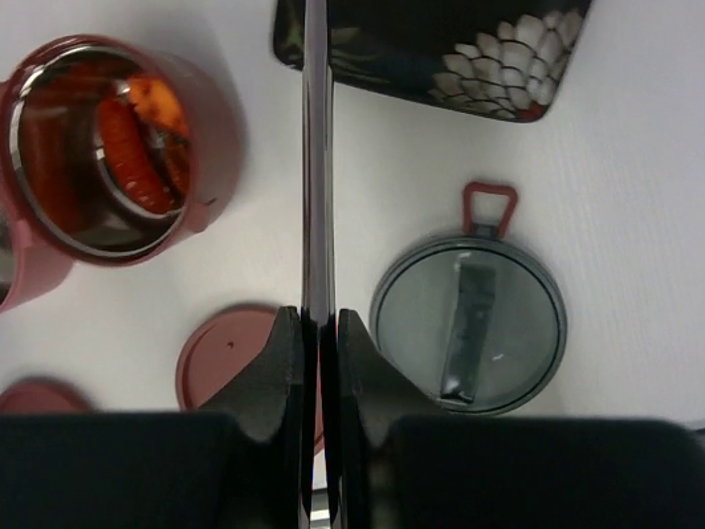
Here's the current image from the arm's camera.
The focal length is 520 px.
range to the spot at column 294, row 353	4.2 inches
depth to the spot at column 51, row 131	13.8 inches
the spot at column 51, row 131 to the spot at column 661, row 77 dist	16.1 inches
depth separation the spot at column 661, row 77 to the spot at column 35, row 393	6.2 inches
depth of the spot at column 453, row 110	13.2 inches
